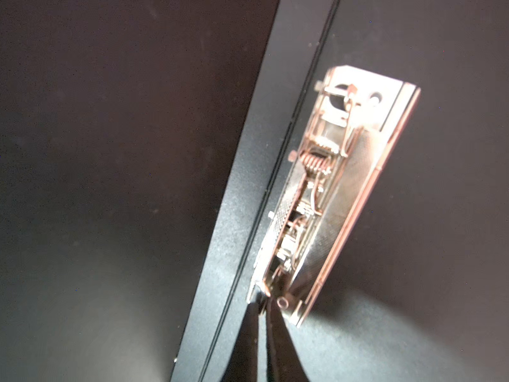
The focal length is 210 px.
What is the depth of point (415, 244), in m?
0.077
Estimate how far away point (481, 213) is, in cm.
6.9
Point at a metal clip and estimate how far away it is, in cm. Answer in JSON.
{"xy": [363, 108], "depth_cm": 6.8}
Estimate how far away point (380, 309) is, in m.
0.086
